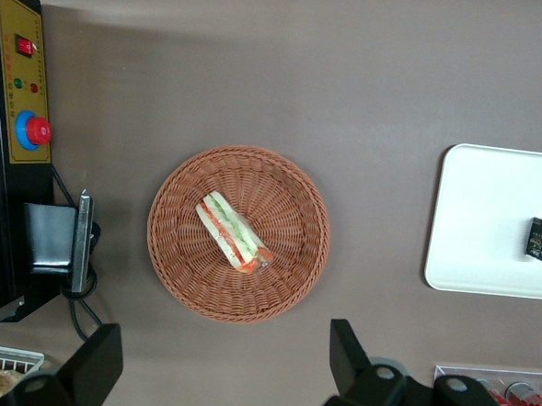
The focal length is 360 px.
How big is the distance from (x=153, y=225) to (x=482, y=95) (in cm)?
59.5

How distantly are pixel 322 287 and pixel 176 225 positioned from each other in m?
0.283

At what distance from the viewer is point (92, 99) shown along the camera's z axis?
0.599m

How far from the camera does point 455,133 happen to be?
2.017 feet

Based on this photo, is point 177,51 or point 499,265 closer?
point 177,51

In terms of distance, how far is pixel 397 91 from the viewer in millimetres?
605

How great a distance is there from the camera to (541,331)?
2.174 feet

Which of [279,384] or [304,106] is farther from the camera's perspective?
[279,384]

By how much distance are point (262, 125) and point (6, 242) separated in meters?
0.418

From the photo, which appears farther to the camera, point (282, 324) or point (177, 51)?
point (282, 324)

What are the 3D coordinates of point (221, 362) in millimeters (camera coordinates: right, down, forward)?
(-93, 298, 662)

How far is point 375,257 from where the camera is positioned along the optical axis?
641 millimetres

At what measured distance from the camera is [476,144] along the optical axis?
617mm

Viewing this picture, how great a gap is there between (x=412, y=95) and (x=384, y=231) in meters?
0.240

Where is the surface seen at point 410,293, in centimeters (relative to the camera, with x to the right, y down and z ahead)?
(25.8, 16.7, 65.0)

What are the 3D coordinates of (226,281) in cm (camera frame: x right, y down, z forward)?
(-7.8, 13.9, 62.7)

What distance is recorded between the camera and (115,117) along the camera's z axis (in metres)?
0.604

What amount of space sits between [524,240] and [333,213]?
13.93 inches

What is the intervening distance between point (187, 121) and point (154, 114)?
5.6 cm

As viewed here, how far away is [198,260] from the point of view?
623mm

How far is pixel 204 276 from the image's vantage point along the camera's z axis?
2.054ft
